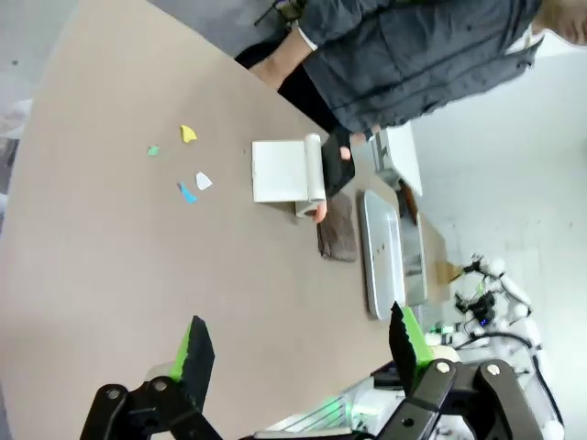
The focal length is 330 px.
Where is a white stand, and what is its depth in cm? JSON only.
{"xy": [288, 174], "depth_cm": 51.8}
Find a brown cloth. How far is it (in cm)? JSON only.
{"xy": [337, 243], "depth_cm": 70.4}
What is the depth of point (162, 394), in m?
0.09
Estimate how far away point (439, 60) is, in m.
0.64
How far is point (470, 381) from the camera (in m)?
0.09
